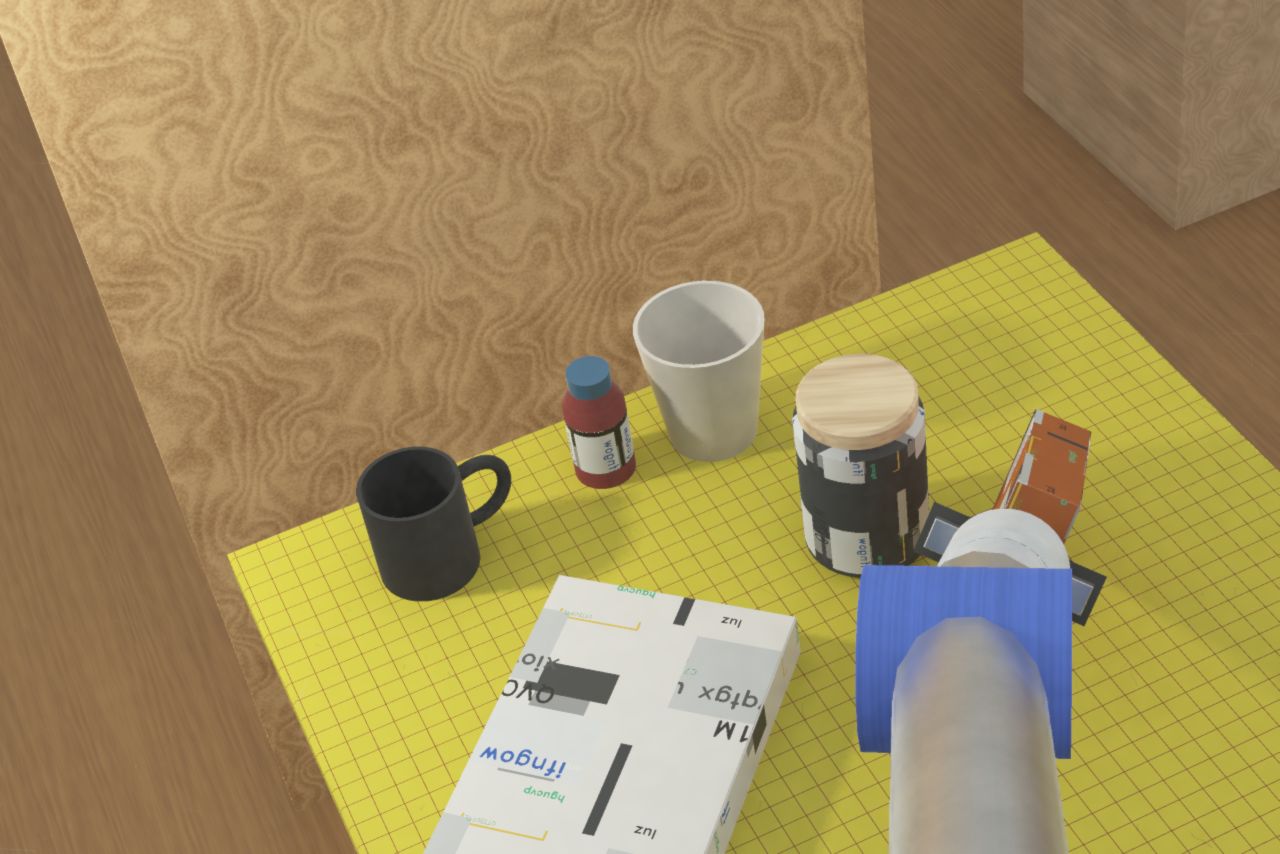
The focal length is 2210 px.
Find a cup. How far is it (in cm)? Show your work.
Position in the image: (707, 393)
Edges: (698, 281), (698, 460)
Span in pixels = 460 - 281 = 179 px
Real span ≈ 12.3 cm
Distance = focal length × real span / span in pixels = 2210 × 12.3 / 179 = 151.9 cm
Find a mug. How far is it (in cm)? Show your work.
Position in the image: (435, 536)
Edges: (420, 601), (437, 450)
Span in pixels = √((437 - 420)² + (601 - 450)²) = 152 px
Real span ≈ 10.1 cm
Distance = focal length × real span / span in pixels = 2210 × 10.1 / 152 = 146.8 cm
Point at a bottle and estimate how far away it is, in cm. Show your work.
Position in the image: (597, 425)
Edges: (566, 428), (627, 416)
Span in pixels = √((627 - 566)² + (428 - 416)²) = 62 px
Real span ≈ 4.2 cm
Distance = focal length × real span / span in pixels = 2210 × 4.2 / 62 = 149.7 cm
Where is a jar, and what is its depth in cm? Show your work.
Position in the image: (861, 463)
Edges: (798, 471), (926, 458)
Span in pixels = √((926 - 798)² + (471 - 458)²) = 129 px
Real span ≈ 8.0 cm
Distance = focal length × real span / span in pixels = 2210 × 8.0 / 129 = 137.1 cm
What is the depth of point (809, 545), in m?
1.449
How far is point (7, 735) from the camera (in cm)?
227.9
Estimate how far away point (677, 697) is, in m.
1.343
